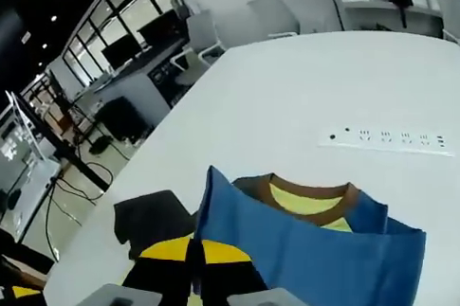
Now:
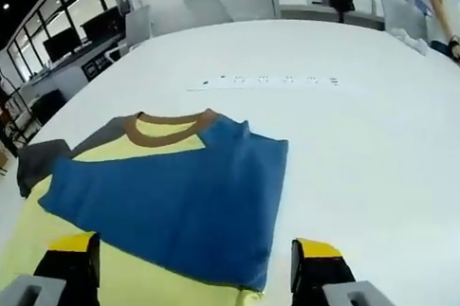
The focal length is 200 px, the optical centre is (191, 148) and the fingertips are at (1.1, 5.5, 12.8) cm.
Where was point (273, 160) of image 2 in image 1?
[415, 253]
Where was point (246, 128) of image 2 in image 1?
[385, 212]
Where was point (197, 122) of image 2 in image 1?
[342, 200]
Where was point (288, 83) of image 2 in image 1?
[407, 145]
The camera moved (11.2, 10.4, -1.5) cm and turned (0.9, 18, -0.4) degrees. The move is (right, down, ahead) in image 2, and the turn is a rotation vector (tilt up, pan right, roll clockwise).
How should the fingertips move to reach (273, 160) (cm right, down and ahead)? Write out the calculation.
Match in image 1: (415, 253)
Lens distortion: too large to triangulate
Depth ~ 18.3 cm
Right of the camera ~ 8.0 cm
Down from the camera ~ 1.2 cm
From the fingertips = (right, down, depth) - fingertips = (8.0, 1.2, 18.3) - (1.1, 5.5, 12.8) = (6.9, -4.3, 5.5) cm
Between the fingers? no
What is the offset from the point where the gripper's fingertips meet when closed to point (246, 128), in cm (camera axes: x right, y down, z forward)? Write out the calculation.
Match in image 1: (385, 212)
Lens distortion: too large to triangulate
Depth ~ 21.9 cm
Right of the camera ~ 6.2 cm
Down from the camera ~ -2.3 cm
From the fingertips = (right, down, depth) - fingertips = (6.2, -2.3, 21.9) - (1.1, 5.5, 12.8) = (5.1, -7.8, 9.1) cm
Between the fingers? no
